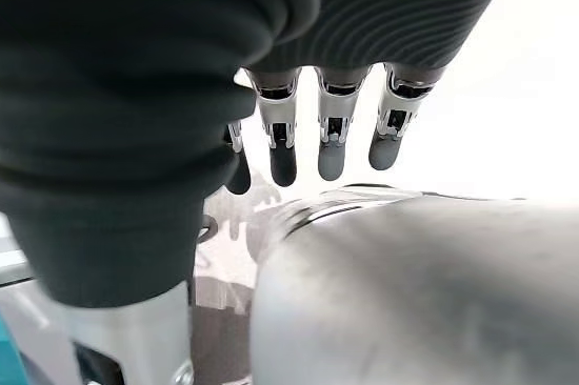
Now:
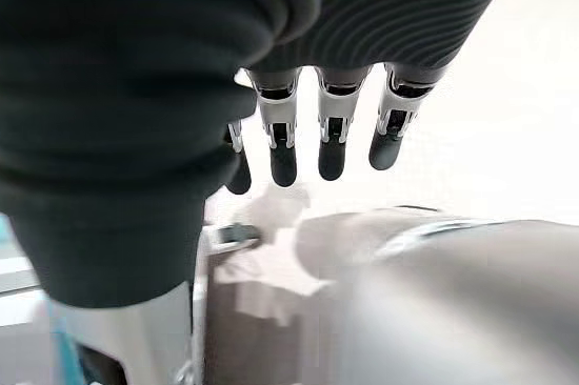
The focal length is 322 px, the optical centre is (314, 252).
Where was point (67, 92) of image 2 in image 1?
on the gripper
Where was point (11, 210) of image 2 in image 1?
on the gripper
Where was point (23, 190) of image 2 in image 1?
on the gripper
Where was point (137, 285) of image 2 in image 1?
on the gripper
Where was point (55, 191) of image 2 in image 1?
on the gripper
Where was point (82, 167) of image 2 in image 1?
on the gripper
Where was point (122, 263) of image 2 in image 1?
on the gripper
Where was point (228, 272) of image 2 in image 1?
hidden
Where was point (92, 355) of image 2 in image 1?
on the gripper
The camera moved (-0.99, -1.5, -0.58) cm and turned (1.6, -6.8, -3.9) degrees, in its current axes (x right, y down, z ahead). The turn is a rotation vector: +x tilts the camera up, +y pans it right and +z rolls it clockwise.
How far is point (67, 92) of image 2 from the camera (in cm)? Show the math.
In image 1: it moves with the camera, so can't triangulate
Depth ≈ 3.8 cm
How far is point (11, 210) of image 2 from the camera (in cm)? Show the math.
In image 1: it moves with the camera, so can't triangulate
Depth ≈ 4.5 cm
